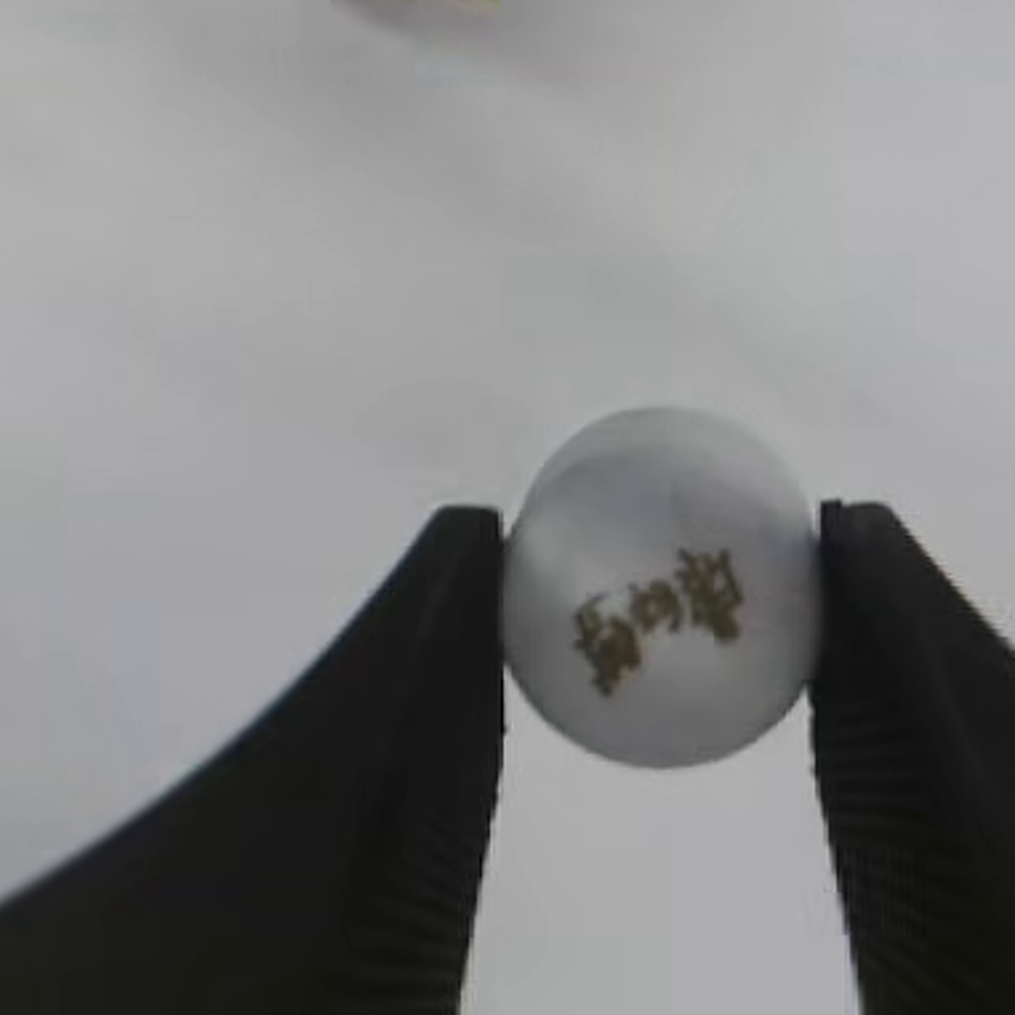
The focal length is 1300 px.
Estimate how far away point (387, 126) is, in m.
0.324
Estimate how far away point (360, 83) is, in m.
0.320
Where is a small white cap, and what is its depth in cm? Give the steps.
Location: (662, 635)
Edge pixels: (504, 588), (819, 588)
Span in pixels = 819 - 504 = 315 px
True span: about 2.5 cm
Distance = focal length * true span / span in pixels = 1300 * 2.5 / 315 = 10.3 cm
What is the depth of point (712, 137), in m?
0.364
